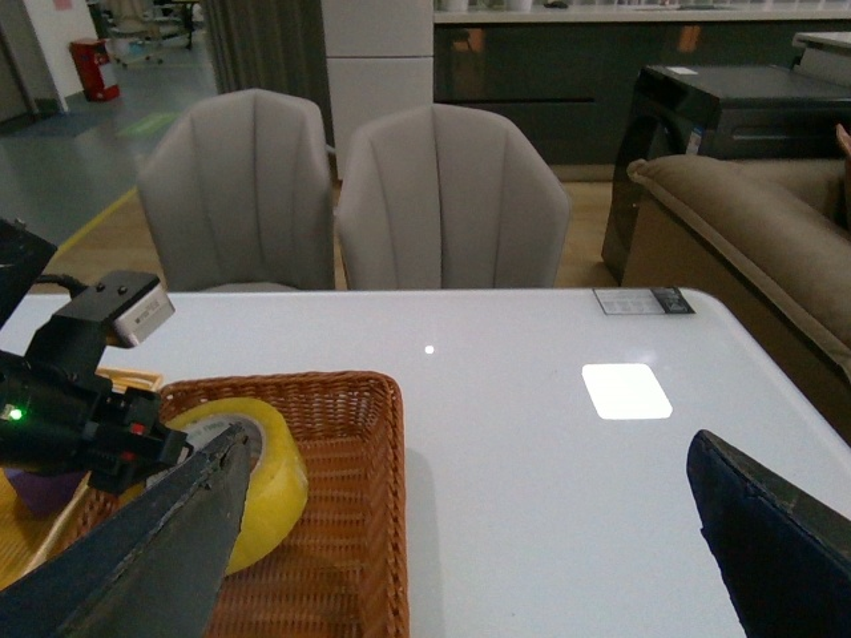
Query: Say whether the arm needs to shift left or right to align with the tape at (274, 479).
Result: left
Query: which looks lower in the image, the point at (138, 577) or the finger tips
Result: the point at (138, 577)
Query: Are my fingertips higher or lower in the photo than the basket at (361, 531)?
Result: higher
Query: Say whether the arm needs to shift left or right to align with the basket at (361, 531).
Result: left
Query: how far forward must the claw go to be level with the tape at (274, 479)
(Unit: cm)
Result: 19.5 cm
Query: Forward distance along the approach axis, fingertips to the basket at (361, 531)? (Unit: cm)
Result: 22.3 cm
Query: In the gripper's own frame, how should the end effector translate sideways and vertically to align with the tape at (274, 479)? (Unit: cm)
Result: 11.6 cm left / 21.3 cm down
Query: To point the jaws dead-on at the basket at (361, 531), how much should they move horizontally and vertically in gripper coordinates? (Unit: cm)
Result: 6.3 cm left / 30.4 cm down
